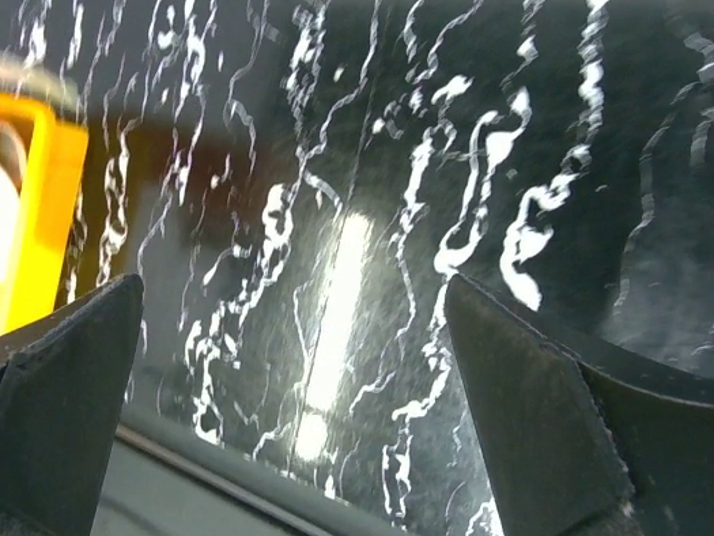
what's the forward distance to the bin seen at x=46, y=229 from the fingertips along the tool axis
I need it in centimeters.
About 20.6 cm
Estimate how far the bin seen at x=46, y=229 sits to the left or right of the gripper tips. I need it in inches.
8.4 in left
